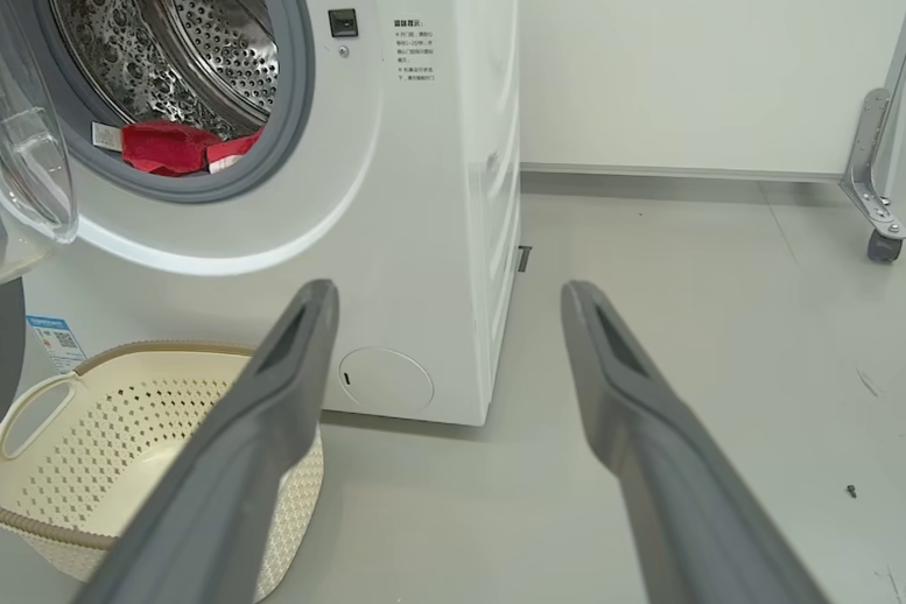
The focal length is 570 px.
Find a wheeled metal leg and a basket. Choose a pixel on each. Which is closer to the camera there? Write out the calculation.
Wheeled metal leg: pixel (885, 244), depth ≈ 86.1 cm
Basket: pixel (61, 489), depth ≈ 59.1 cm
Compare the depths: 59.1 < 86.1
Closer: basket
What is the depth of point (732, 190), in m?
1.14
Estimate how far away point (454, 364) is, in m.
0.62
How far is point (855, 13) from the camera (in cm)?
90.4
